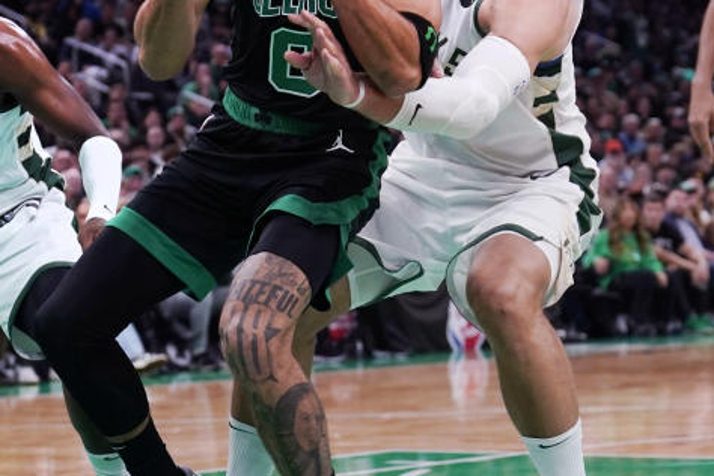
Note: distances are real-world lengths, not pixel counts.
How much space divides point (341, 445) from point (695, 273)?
8881mm

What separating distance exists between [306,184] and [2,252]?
1.34m

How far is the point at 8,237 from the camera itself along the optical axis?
5.53 m

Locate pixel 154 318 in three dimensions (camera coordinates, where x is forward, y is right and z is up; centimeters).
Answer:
(1377, -150, -60)

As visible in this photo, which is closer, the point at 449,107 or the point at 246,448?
the point at 449,107

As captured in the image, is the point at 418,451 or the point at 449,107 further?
the point at 418,451

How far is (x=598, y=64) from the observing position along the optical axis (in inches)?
1010

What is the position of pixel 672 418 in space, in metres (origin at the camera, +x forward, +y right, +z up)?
(9.57, 1.61, -0.92)

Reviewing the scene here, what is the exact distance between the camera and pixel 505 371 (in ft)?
15.6

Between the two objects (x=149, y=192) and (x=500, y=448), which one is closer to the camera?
(x=149, y=192)

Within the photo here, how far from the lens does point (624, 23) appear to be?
90.7 ft

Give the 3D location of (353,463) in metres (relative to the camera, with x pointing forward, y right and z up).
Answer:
(8.03, -0.02, -0.97)

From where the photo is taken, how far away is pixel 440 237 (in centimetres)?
500

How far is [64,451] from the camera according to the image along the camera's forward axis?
875cm

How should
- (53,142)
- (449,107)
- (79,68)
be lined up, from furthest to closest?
(79,68) > (53,142) > (449,107)

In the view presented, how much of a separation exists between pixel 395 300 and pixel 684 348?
2363 mm

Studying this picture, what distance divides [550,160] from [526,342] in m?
0.65

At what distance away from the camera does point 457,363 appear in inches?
560

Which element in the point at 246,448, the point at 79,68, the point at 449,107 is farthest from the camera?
the point at 79,68

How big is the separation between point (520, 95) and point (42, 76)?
141 centimetres

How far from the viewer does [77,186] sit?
13365 millimetres

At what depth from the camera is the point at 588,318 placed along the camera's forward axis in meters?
16.8

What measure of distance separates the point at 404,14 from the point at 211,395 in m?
7.33
